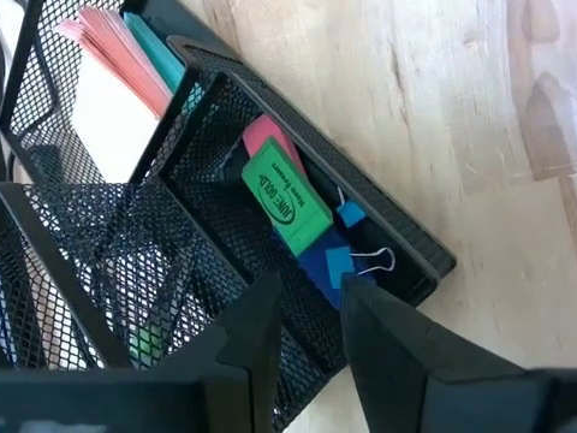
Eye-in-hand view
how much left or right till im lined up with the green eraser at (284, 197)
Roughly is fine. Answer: Left 7 mm
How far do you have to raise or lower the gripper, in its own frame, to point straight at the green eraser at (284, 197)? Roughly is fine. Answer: Up 13 mm
